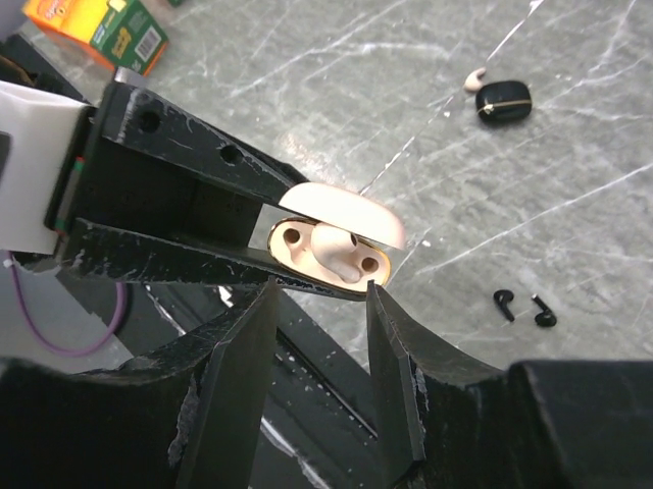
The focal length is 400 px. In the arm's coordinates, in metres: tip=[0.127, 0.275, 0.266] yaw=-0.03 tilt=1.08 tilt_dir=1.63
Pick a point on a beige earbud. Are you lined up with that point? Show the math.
Beige earbud: pixel (342, 256)
Going straight down, the gripper lands at: (334, 297)
Error right in the image ≈ 0.007 m
Error up in the image ≈ 0.015 m
Image right, in the arm's axes = (cos(yaw), sin(yaw)) = (cos(-0.03), sin(-0.03)) = (1.000, -0.030)
Image up, in the arm's axes = (-sin(yaw), cos(yaw)) = (0.030, 1.000)
Move = error right × image right + error up × image up = 0.007 × (1.000, -0.030) + 0.015 × (0.030, 1.000) = (0.007, 0.015) m
Goal = tip + move = (0.127, 0.275) + (0.007, 0.015) = (0.134, 0.290) m
Distance to move = √(0.007² + 0.015²) = 0.017 m
Lined up (within 0.02 m)? 0.017 < 0.02, so yes
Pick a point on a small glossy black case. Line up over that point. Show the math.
Small glossy black case: pixel (505, 100)
Going straight down, the gripper lands at: (334, 297)
Error right in the image ≈ 0.137 m
Error up in the image ≈ 0.206 m
Image right, in the arm's axes = (cos(yaw), sin(yaw)) = (cos(-0.03), sin(-0.03)) = (1.000, -0.030)
Image up, in the arm's axes = (-sin(yaw), cos(yaw)) = (0.030, 1.000)
Move = error right × image right + error up × image up = 0.137 × (1.000, -0.030) + 0.206 × (0.030, 1.000) = (0.143, 0.202) m
Goal = tip + move = (0.127, 0.275) + (0.143, 0.202) = (0.270, 0.477) m
Distance to move = √(0.143² + 0.202²) = 0.247 m
Lined up already (within 0.02 m)? 0.247 ≥ 0.02, so no
